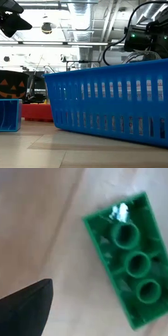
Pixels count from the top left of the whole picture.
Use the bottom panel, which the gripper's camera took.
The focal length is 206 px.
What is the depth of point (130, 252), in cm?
10.2
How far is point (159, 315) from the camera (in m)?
0.11
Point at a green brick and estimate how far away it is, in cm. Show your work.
Location: (133, 277)
Edges: (113, 204), (162, 315)
Apparent span = √((162 - 113)² + (315 - 204)²) = 121 px
Physical span ≈ 6.4 cm
Depth = focal length · physical span / apparent span = 206 · 6.4 / 121 = 10.9 cm
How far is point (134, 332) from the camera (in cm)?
13.6
